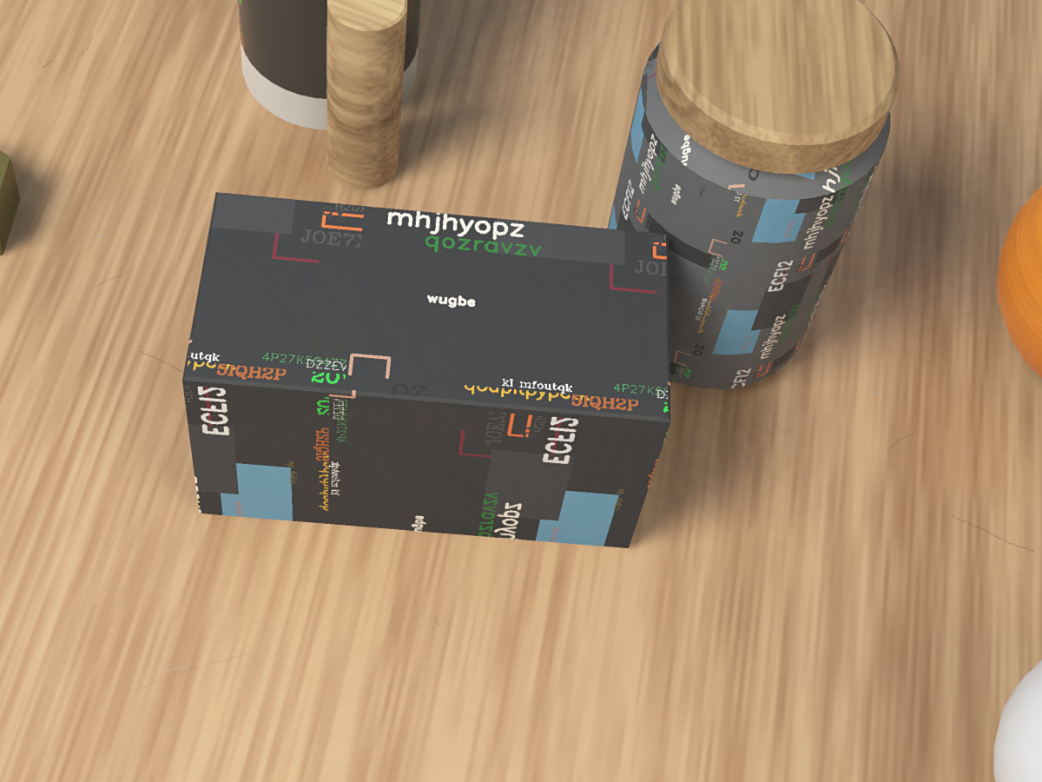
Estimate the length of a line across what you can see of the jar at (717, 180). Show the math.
Physical size ≈ 6.5 cm
Edges: (624, 159), (857, 212)
Apparent size = √((857 − 624)² + (212 − 159)²) = 239 px
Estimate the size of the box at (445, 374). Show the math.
Physical size ≈ 12.1 cm
Edges: (187, 350), (670, 395)
Apparent size = √((670 − 187)² + (395 − 350)²) = 485 px
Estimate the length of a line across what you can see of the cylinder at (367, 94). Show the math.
Physical size ≈ 2.3 cm
Edges: (326, 94), (401, 95)
Apparent size = √((401 − 326)² + (95 − 94)²) = 75 px
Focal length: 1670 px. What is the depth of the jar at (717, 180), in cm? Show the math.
Distance = focal length × physical size ÷ apparent size = 1670 × 6.5 ÷ 239 = 45.4 cm
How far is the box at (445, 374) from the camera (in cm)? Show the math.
Distance = focal length × physical size ÷ apparent size = 1670 × 12.1 ÷ 485 = 41.7 cm
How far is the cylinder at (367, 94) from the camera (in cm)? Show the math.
Distance = focal length × physical size ÷ apparent size = 1670 × 2.3 ÷ 75 = 51.2 cm
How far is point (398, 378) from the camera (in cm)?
41.8
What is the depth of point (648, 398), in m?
0.422
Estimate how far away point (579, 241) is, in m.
0.447
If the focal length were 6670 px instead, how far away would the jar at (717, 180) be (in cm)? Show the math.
Distance = focal length × physical size ÷ apparent size = 6670 × 6.5 ÷ 239 = 181.4 cm
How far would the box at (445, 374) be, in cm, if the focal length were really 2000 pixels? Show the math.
Distance = focal length × physical size ÷ apparent size = 2000 × 12.1 ÷ 485 = 49.9 cm
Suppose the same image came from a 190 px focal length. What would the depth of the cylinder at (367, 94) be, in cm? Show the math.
Distance = focal length × physical size ÷ apparent size = 190 × 2.3 ÷ 75 = 5.8 cm
